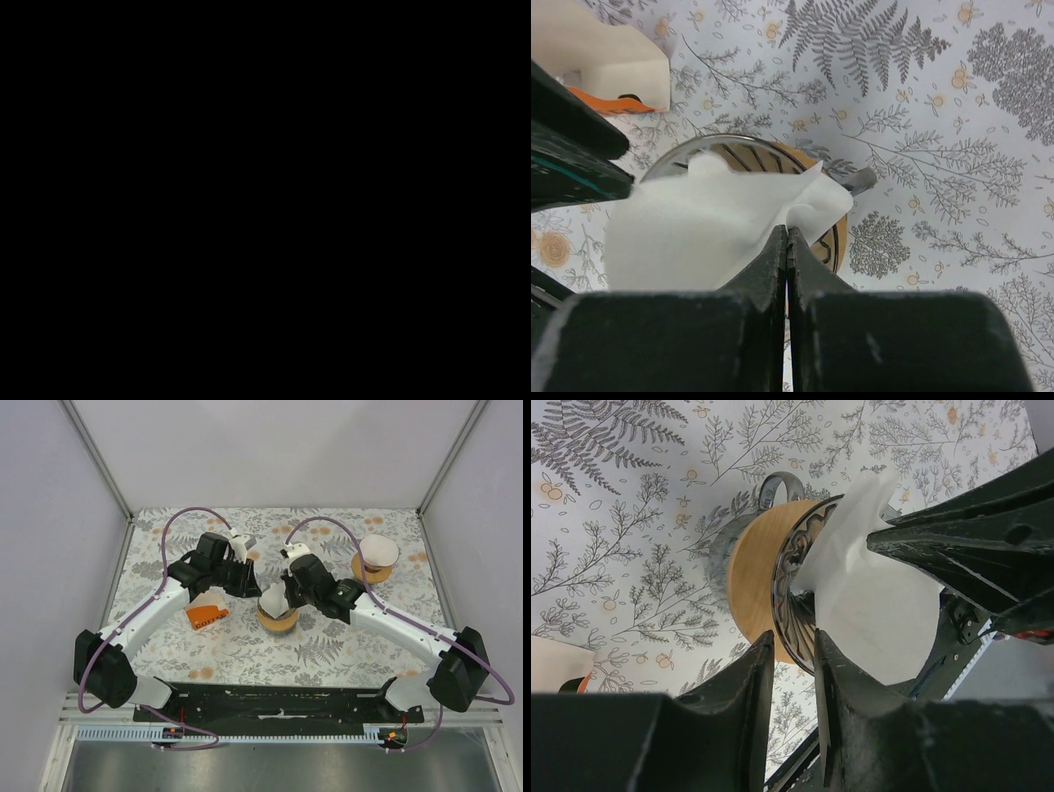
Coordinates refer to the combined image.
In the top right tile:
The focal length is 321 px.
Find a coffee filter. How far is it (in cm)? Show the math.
Position in the image: (695, 237)
Edges: (605, 267), (821, 169)
Size in the image = √((821 - 605)² + (267 - 169)²) = 237 px
Physical size ≈ 11.3 cm
Distance from the camera = focal length × physical size / size in the image = 321 × 11.3 / 237 = 15.3 cm
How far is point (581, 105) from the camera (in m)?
0.13
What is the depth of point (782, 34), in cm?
31.2
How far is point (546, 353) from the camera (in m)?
0.03
